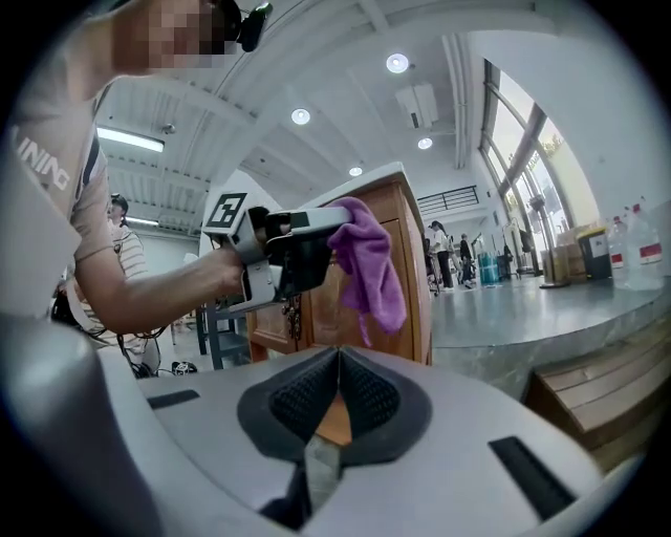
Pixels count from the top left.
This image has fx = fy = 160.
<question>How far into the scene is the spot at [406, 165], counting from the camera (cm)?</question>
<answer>about 564.3 cm</answer>
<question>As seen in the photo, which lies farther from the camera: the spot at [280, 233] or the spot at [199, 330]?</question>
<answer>the spot at [199, 330]</answer>
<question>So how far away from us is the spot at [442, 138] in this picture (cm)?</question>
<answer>about 416.2 cm</answer>
